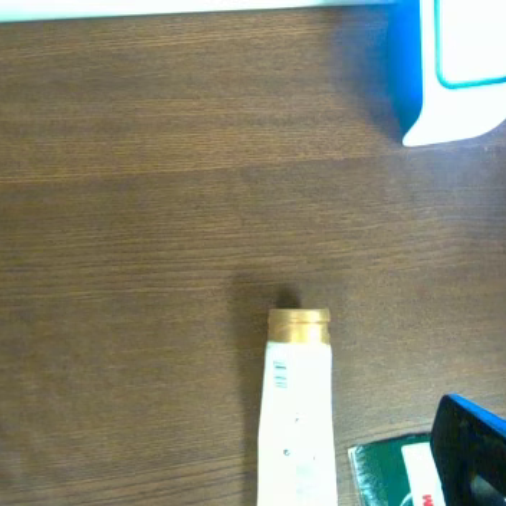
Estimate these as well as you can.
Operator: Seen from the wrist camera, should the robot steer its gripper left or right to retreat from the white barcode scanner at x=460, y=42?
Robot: left
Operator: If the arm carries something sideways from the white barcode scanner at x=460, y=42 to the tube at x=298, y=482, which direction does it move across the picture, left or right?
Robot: left
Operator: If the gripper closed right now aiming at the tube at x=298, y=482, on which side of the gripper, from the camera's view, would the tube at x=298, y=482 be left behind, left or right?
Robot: right
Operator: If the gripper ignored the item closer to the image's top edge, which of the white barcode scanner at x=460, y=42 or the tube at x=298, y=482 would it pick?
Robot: the tube
